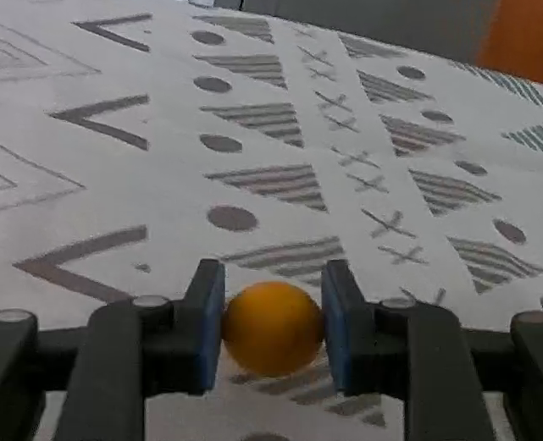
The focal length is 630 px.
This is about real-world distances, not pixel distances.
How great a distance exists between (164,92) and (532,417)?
0.764 feet

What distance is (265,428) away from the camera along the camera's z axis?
0.17 m

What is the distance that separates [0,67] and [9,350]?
214 mm

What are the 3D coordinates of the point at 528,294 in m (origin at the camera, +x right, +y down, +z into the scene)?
(0.100, 0.031, 0.232)

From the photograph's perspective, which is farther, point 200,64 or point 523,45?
point 523,45

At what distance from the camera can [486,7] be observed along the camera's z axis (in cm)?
160.2

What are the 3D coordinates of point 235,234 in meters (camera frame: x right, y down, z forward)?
(-0.013, 0.005, 0.223)

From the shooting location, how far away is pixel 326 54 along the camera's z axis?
13.90 inches

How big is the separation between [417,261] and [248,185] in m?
0.07

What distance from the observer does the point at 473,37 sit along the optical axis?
1658 millimetres

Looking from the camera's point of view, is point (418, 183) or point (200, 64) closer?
point (418, 183)

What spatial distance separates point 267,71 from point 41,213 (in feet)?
0.52

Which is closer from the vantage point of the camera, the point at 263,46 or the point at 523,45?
the point at 263,46

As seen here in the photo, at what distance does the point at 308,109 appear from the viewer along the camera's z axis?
0.30 meters

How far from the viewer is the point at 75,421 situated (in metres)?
0.07

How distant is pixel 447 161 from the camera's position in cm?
29.8

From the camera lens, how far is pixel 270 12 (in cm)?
158.2

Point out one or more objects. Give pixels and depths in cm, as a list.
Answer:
- small orange fruit (271, 339): 13.0 cm
